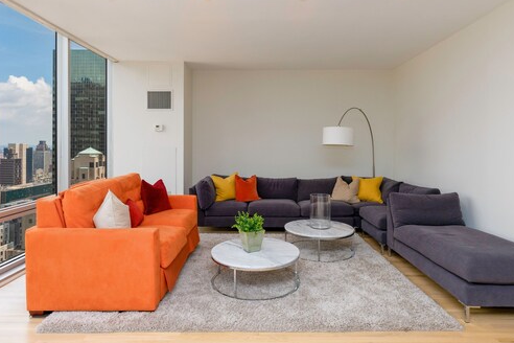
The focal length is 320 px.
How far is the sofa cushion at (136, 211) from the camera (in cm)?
324.2
